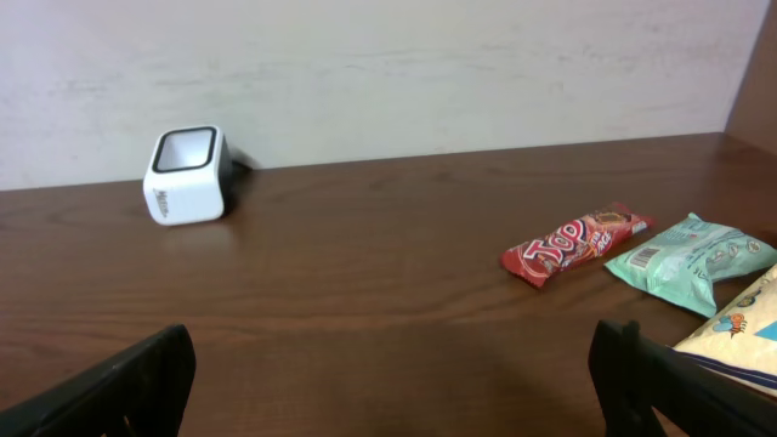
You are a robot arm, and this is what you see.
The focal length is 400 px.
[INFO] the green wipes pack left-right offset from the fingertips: right: 0.264 m
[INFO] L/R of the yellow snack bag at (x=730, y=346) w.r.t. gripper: right
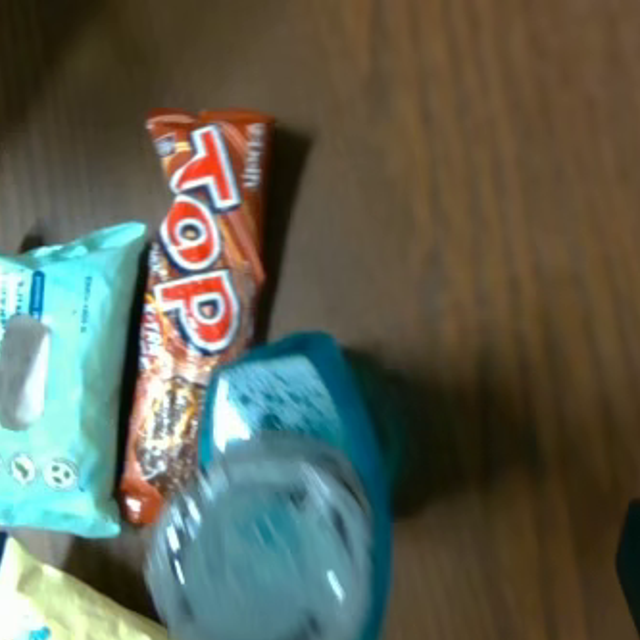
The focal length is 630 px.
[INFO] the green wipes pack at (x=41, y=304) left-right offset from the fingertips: left: 0.092 m
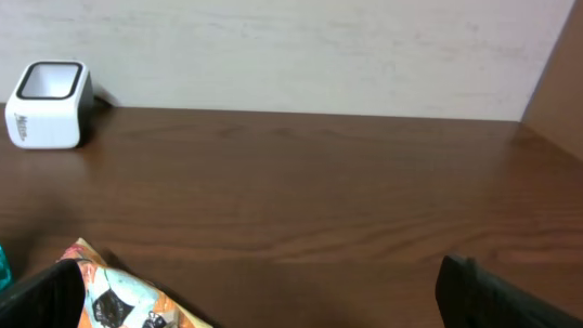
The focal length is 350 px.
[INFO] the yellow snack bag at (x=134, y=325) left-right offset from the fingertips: left: 0.073 m
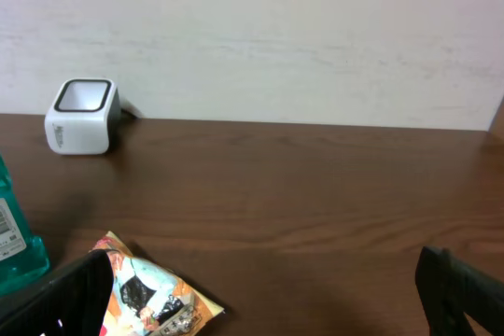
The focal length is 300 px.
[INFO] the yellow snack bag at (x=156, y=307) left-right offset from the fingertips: left: 0.073 m
